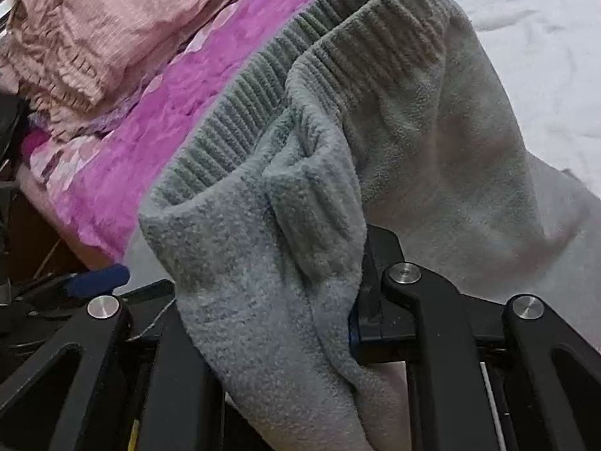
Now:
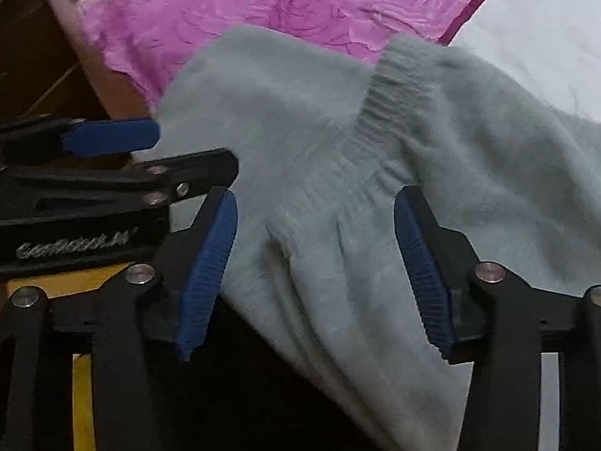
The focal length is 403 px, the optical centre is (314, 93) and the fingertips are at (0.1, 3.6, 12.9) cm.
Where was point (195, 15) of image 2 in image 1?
[132, 195]
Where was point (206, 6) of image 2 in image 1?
[139, 185]
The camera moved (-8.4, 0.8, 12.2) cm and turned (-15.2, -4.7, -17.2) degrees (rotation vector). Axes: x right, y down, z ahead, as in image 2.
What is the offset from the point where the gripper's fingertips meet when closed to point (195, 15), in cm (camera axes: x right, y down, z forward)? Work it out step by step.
In image 1: (132, 195)
Lens distortion: too large to triangulate
Depth ≈ 33.6 cm
Right of the camera ≈ -10.4 cm
Down from the camera ≈ -6.8 cm
From the fingertips = (right, down, depth) − fingertips = (-10.4, -6.8, 33.6) − (0.1, 3.6, 12.9) = (-10.5, -10.4, 20.7) cm
Between the fingers? no
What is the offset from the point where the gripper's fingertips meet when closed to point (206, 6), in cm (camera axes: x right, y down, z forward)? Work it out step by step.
In image 1: (139, 185)
Lens distortion: too large to triangulate
Depth ≈ 35.0 cm
Right of the camera ≈ -9.8 cm
Down from the camera ≈ -7.9 cm
From the fingertips = (right, down, depth) − fingertips = (-9.8, -7.9, 35.0) − (0.1, 3.6, 12.9) = (-9.9, -11.5, 22.1) cm
Between the fingers? no
